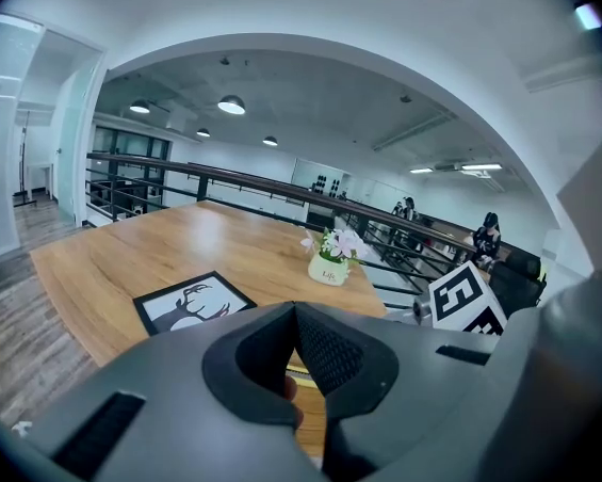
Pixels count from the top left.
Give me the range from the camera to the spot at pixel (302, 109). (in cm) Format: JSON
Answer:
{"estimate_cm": 365.0}
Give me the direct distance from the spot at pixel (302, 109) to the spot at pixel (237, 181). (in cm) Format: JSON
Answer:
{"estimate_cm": 419.1}
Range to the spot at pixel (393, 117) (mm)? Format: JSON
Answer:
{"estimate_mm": 3049}
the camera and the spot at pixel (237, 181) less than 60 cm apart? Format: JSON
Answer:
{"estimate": false}
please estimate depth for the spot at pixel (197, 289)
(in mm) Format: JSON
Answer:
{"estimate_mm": 311}
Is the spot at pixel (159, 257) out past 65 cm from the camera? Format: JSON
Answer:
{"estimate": false}
